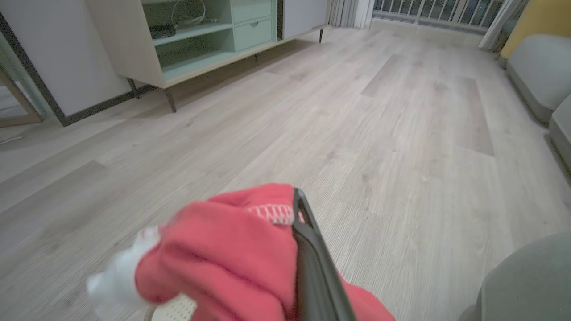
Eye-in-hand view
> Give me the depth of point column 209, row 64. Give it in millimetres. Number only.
1286
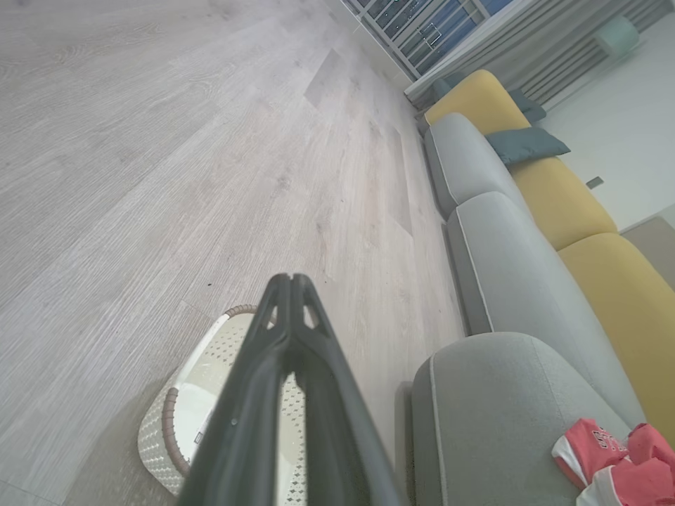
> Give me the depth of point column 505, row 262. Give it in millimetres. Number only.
1502
